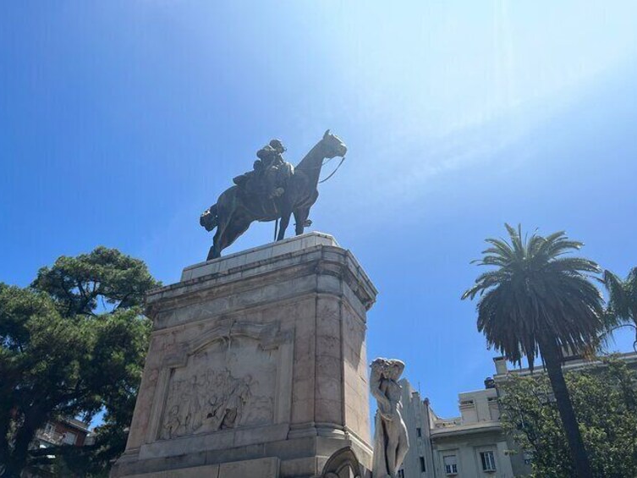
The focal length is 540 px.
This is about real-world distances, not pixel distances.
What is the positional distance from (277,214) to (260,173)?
3.87 feet

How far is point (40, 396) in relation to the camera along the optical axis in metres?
20.0

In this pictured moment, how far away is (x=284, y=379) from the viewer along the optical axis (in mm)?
9511

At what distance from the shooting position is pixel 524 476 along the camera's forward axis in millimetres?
28922

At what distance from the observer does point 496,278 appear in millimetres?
25200

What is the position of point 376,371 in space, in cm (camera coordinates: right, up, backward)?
(95, -217, -887)

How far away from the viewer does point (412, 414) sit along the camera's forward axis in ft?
140

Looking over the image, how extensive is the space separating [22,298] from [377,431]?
18.1m

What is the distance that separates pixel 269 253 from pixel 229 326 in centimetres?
189

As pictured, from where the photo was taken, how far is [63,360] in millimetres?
19746

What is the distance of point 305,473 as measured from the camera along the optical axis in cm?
811

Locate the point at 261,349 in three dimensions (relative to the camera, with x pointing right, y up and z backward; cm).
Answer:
(-107, -210, -1024)

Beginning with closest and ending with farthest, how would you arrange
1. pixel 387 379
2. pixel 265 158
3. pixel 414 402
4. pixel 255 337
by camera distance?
pixel 387 379, pixel 255 337, pixel 265 158, pixel 414 402

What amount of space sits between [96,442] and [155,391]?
1191 centimetres

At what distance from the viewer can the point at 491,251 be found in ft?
85.1

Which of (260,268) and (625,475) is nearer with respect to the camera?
(260,268)

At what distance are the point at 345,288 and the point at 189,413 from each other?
379 cm

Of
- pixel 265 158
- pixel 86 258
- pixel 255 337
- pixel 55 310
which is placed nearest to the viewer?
pixel 255 337

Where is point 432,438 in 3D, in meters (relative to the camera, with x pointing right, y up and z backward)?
(8.60, -15.05, -40.94)

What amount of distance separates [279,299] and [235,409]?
2219 millimetres

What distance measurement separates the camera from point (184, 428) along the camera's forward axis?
10.0 m

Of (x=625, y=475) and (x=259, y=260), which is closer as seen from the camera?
(x=259, y=260)
